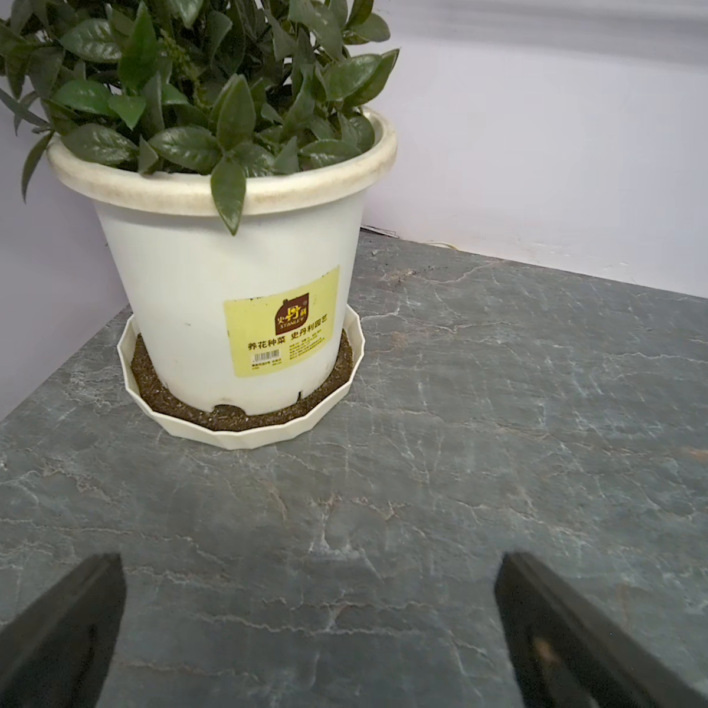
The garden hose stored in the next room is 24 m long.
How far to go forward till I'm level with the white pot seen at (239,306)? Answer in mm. That'd be 110 mm.
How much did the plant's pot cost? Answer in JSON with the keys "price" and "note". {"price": null, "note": "can't tell the price from the photo"}
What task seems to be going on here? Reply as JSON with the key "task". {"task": "unclear; the open gripper is facing the floor near a potted plant and isn't holding anything"}
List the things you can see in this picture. Leafy plant, white pot, saucer with soil, yellow label, grey floor, pale wall, gripper fingers
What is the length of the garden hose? 24 m
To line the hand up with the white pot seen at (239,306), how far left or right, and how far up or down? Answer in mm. 28 mm to the left and 21 mm up should do it.
